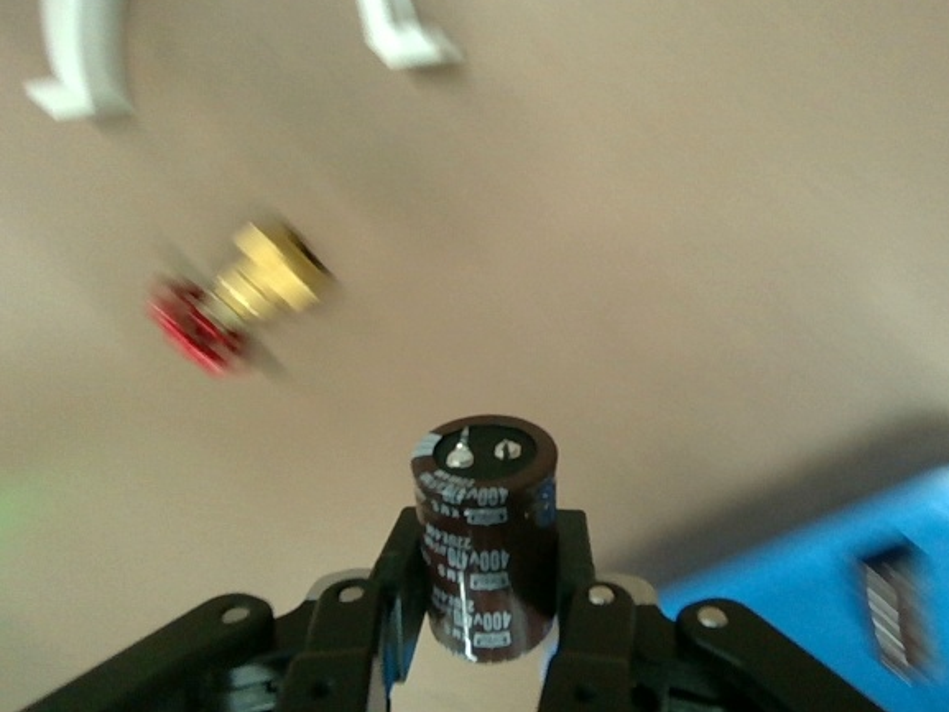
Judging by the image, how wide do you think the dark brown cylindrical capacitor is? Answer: Roughly 29mm.
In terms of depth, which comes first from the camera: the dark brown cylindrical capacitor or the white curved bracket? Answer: Should be the dark brown cylindrical capacitor.
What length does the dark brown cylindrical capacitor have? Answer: About 53mm, I think.
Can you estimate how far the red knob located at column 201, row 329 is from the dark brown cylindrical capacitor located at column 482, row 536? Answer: Roughly 242mm in a straight line.
